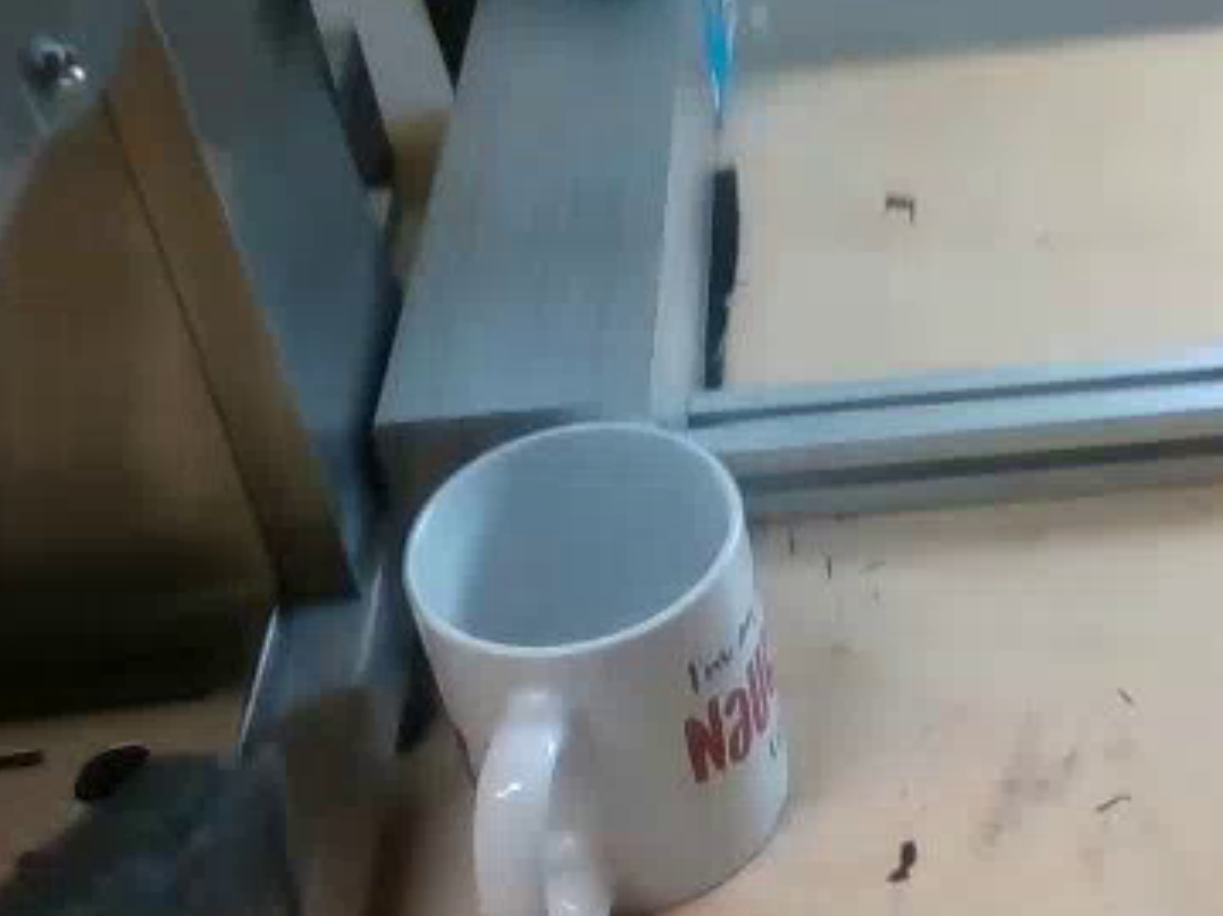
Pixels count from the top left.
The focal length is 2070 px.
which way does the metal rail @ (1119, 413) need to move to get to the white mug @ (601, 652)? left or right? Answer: left
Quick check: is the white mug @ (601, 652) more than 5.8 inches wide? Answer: no
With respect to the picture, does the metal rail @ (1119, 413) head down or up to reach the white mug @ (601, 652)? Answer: down
